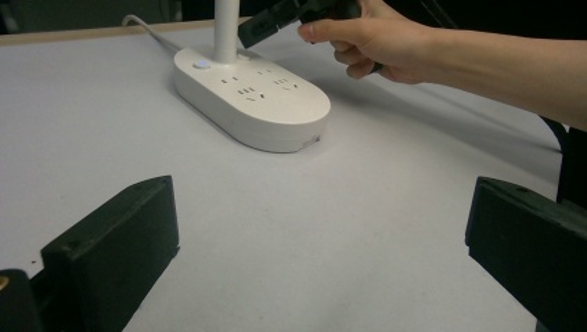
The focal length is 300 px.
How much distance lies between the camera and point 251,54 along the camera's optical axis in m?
0.338

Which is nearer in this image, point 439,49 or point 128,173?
point 128,173

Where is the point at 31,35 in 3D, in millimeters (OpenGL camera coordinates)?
(-306, 153, -348)

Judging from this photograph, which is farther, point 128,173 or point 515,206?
point 128,173

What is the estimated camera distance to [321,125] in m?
0.263

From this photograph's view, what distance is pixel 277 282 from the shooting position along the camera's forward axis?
0.167 metres

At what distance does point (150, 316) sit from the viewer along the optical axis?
0.466ft

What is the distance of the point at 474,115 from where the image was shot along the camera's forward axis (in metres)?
0.393

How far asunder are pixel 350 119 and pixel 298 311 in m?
0.220

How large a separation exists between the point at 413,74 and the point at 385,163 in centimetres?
11.0

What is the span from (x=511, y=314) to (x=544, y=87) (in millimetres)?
205

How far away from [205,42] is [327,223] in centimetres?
34.2

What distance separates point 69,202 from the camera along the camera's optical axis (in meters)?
0.183

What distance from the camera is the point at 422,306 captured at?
0.561 ft

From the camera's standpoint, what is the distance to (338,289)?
0.559ft

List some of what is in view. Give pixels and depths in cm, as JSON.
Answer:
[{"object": "small round button", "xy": [202, 64], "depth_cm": 29.2}]

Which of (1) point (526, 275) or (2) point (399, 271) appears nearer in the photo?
(1) point (526, 275)

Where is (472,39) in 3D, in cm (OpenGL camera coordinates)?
(16.7, 11.9, -27.8)
